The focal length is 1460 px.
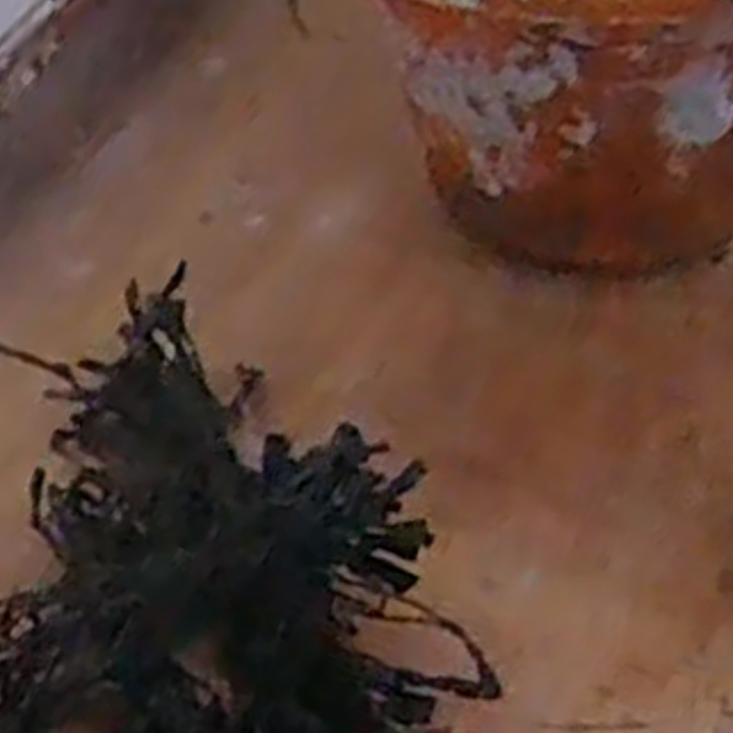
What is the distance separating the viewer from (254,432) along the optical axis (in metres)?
0.56

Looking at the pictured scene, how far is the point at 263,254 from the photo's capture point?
2.113 ft

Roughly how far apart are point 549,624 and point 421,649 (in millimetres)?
59

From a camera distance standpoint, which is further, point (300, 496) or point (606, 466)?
point (606, 466)

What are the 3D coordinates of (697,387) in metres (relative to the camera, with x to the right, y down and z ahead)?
(0.127, 0.008, 0.566)

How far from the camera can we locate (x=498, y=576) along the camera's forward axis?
1.700 ft

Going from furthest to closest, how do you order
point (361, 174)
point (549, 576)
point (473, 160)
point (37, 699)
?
point (361, 174) > point (473, 160) > point (549, 576) > point (37, 699)

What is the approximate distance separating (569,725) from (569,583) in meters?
0.06

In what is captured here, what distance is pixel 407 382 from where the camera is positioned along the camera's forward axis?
0.58 metres

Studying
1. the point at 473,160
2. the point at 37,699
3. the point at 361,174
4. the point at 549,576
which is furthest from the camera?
the point at 361,174

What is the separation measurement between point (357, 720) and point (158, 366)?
16.9cm

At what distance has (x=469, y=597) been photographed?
0.51 meters

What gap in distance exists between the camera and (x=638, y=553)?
0.52m

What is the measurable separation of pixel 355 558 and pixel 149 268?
0.23 metres

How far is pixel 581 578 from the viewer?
0.52m

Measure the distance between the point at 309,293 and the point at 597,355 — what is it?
0.12 m

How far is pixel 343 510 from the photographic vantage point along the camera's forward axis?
47.3 centimetres

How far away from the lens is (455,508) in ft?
1.77

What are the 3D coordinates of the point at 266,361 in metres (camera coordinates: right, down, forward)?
(-0.041, -0.002, 0.596)

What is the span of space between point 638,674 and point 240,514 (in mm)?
140

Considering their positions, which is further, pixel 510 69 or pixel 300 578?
pixel 510 69

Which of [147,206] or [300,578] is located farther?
[147,206]

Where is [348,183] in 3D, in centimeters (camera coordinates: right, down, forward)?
(-0.8, -8.1, 65.0)
